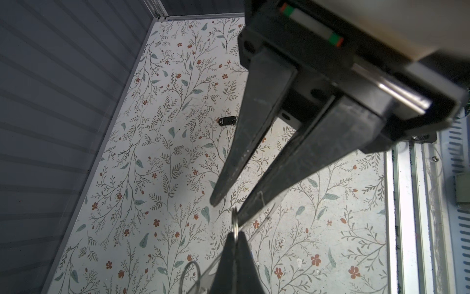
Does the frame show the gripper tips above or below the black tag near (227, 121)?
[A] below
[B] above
A
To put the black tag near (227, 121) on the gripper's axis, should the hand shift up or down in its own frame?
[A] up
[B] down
B
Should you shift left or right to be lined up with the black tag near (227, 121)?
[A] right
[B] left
B
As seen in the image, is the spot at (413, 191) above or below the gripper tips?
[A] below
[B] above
B
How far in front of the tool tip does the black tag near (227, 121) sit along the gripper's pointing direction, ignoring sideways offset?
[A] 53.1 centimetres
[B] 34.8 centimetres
B
